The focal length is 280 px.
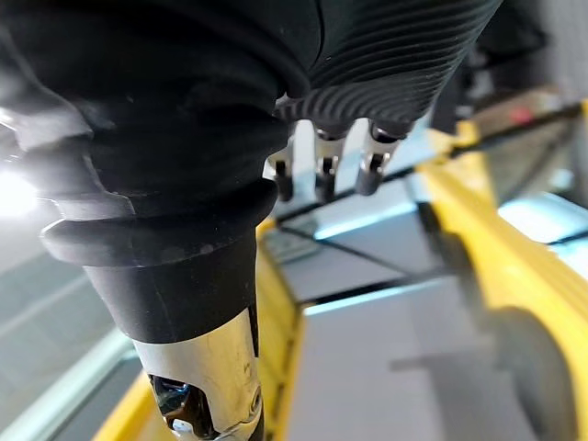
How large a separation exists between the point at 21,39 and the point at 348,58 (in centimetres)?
6.4

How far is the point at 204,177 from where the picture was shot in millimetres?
60

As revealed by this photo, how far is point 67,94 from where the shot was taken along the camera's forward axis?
4.4cm

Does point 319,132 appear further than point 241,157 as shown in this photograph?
Yes

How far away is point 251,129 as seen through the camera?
61mm

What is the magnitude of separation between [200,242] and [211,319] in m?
0.03

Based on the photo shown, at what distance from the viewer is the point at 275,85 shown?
0.203 ft

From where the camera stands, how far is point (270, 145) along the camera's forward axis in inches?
2.72

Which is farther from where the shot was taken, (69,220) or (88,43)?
(69,220)

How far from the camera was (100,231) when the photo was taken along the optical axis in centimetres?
6.1

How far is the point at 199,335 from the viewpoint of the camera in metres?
0.08

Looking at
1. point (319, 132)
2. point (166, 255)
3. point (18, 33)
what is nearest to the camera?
point (18, 33)

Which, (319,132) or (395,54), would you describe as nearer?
(395,54)

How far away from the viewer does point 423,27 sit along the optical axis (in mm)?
64

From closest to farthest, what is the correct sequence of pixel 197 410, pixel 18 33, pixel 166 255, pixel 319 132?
1. pixel 18 33
2. pixel 166 255
3. pixel 197 410
4. pixel 319 132

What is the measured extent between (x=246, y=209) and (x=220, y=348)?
0.05 meters

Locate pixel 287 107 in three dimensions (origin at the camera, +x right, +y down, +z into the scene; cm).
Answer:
(0.0, -4.2, 9.4)

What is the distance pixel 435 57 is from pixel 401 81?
10mm

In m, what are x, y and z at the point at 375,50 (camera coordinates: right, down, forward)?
(0.021, -0.044, 0.068)

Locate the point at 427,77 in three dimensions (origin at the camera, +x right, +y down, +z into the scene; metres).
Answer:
(0.041, -0.045, 0.081)

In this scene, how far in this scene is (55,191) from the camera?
5.6 centimetres

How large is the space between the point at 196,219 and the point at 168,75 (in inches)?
1.13

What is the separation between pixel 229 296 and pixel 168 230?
3.0cm
